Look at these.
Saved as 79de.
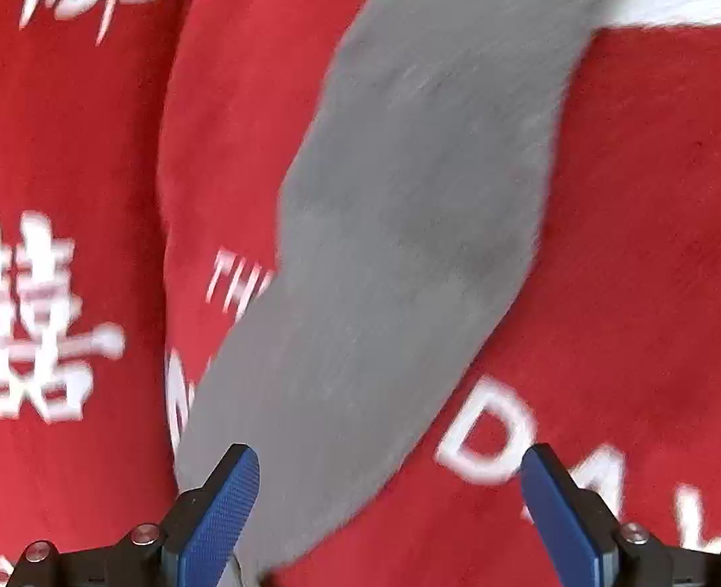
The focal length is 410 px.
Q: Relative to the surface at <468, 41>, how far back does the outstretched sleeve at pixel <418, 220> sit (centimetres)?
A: About 3.1 centimetres.
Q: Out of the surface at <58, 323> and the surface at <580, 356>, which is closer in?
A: The surface at <580, 356>.
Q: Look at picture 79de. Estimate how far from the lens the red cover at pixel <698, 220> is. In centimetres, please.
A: About 8.4 centimetres.
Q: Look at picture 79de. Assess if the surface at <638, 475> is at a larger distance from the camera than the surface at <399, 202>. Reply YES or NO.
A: NO.
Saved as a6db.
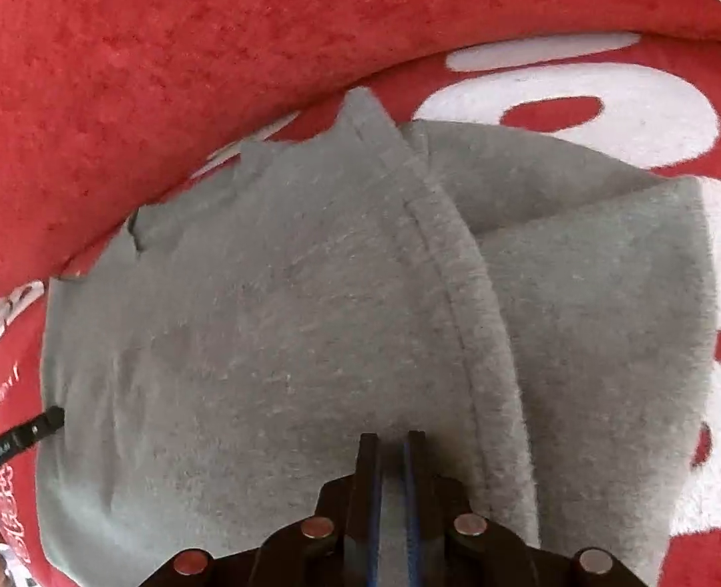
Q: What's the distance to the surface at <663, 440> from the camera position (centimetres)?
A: About 9.0 centimetres.
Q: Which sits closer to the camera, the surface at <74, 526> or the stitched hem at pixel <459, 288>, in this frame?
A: The stitched hem at pixel <459, 288>.
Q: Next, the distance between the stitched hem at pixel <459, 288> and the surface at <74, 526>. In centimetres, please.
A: About 30.0 centimetres.
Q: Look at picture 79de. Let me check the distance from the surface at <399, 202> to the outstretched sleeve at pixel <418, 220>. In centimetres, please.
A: About 1.0 centimetres.
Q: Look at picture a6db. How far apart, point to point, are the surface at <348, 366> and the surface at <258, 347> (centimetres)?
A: About 4.6 centimetres.
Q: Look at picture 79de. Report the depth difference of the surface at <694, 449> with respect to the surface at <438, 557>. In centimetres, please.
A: About -6.3 centimetres.
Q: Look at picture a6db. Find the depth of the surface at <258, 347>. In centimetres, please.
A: About 16.7 centimetres.
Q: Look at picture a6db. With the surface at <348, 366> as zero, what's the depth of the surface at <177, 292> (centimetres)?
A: About 7.1 centimetres.
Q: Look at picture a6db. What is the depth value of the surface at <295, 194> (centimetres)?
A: About 18.4 centimetres.
